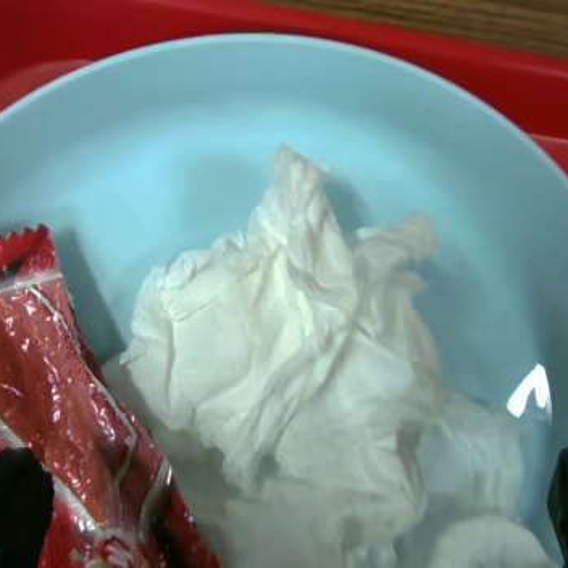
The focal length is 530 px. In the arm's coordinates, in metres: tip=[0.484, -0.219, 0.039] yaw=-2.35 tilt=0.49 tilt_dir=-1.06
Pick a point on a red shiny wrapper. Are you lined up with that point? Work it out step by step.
Red shiny wrapper: at (26, 402)
Going straight down, the gripper lands at: (281, 441)
Gap right in the picture ≈ -0.056 m
Gap up in the picture ≈ 0.010 m
Picture right, in the arm's axes = (cos(yaw), sin(yaw)) = (cos(-2.35), sin(-2.35)) = (-0.703, -0.711)
Picture up, in the arm's axes = (-sin(yaw), cos(yaw)) = (0.711, -0.703)
Move = gap right × picture right + gap up × picture up = -0.056 × (-0.703, -0.711) + 0.010 × (0.711, -0.703) = (0.046, 0.033) m
Goal = tip + move = (0.484, -0.219) + (0.046, 0.033) = (0.530, -0.186) m
Length of the move = √(0.046² + 0.033²) = 0.057 m
Lined up (within 0.02 m)? 0.057 ≥ 0.02, so no
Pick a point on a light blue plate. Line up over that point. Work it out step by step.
Light blue plate: at (512, 210)
Going straight down, the gripper lands at: (281, 441)
Gap right in the picture ≈ 0.057 m
Gap up in the picture ≈ 0.055 m
Picture right, in the arm's axes = (cos(yaw), sin(yaw)) = (cos(-2.35), sin(-2.35)) = (-0.703, -0.711)
Picture up, in the arm's axes = (-sin(yaw), cos(yaw)) = (0.711, -0.703)
Move = gap right × picture right + gap up × picture up = 0.057 × (-0.703, -0.711) + 0.055 × (0.711, -0.703) = (-0.001, -0.079) m
Goal = tip + move = (0.484, -0.219) + (-0.001, -0.079) = (0.483, -0.298) m
Length of the move = √((-0.001)² + (-0.079)²) = 0.079 m
Lined up before moving (within 0.02 m)? 0.079 ≥ 0.02, so no
